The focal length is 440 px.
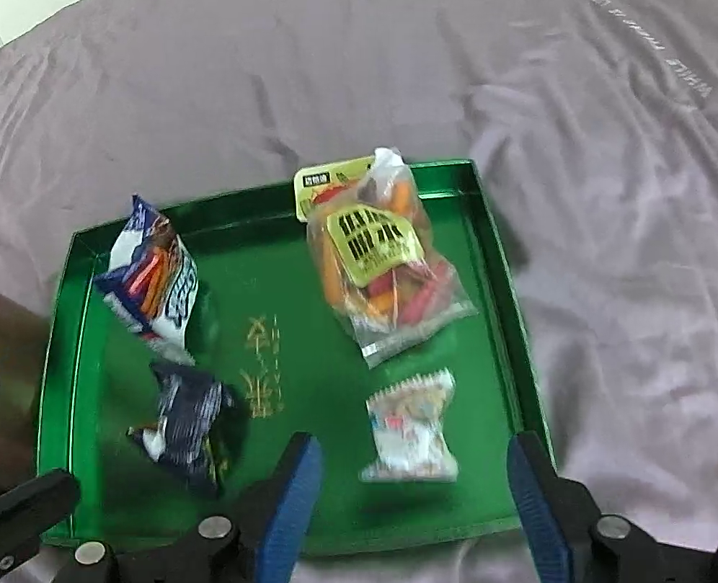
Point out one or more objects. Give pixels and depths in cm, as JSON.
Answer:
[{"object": "yellow label", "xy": [384, 263], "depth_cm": 20.0}, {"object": "blue-and-white wafer packet", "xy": [153, 285], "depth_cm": 22.7}, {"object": "dark blue packet", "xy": [189, 421], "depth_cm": 20.3}, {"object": "green tray", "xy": [67, 393], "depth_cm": 24.9}, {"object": "small white cartoon packet", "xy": [413, 425], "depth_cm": 20.0}, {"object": "purple sheet", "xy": [716, 248], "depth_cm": 24.2}]

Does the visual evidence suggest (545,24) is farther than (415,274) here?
Yes

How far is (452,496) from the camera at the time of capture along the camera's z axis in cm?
20.2

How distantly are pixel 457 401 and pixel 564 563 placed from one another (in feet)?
0.548

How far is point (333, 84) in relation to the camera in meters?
0.346

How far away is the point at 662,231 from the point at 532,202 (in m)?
0.100

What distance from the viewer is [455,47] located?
36.4 cm

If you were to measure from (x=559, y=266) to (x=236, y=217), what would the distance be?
8.30 inches

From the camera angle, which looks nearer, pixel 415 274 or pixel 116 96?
pixel 415 274

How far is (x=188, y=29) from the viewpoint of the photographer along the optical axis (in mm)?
451

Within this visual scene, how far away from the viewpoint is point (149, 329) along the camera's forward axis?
22.9 centimetres

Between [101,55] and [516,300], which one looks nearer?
[516,300]

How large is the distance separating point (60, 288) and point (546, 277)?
0.319 meters

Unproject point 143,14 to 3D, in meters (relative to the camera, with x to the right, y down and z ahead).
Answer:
(-0.338, -0.420, 0.518)

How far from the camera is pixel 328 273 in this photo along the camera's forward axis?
21.8 centimetres

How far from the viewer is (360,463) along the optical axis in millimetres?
217

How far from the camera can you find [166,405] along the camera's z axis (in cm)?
20.8

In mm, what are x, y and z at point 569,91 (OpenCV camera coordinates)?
(171, -174, 318)
